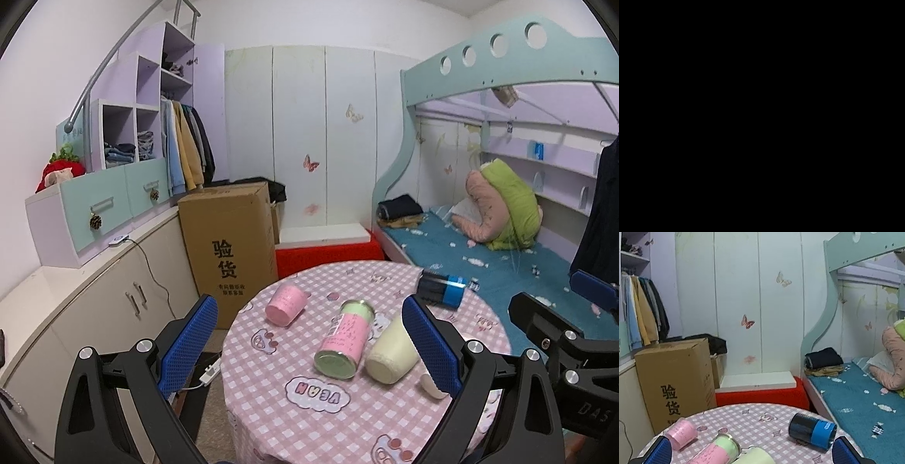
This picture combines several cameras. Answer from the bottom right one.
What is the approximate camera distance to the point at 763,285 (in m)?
1.784

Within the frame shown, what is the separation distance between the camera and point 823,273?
5.829 ft

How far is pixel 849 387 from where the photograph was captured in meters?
1.410

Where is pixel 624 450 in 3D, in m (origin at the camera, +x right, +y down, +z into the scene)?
(-0.816, 0.570, 0.858)

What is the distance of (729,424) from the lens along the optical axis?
56.1 centimetres

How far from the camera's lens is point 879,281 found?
1.767 metres

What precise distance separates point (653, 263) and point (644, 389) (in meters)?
1.185

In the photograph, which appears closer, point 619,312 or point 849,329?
point 619,312

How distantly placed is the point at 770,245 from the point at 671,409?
1626mm

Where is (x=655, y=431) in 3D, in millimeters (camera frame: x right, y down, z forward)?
(-801, 602, 1246)

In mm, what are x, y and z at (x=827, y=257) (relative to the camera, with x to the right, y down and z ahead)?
(617, -882, 1711)

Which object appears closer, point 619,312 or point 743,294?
point 619,312

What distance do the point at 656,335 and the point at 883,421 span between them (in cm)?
166.3

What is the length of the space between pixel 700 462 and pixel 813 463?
24.6 cm

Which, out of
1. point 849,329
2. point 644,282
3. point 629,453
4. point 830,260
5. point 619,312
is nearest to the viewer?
point 629,453

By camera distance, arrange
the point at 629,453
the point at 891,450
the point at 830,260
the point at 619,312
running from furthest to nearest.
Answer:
the point at 830,260 → the point at 619,312 → the point at 629,453 → the point at 891,450

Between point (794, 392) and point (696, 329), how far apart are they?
105.8 cm

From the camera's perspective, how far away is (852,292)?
71.23 inches

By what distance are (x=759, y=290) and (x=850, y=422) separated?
1334 millimetres

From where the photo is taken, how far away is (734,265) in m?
1.732

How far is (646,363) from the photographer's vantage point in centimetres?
111.9

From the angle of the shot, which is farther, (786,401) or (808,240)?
(808,240)

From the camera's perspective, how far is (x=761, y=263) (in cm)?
174.0
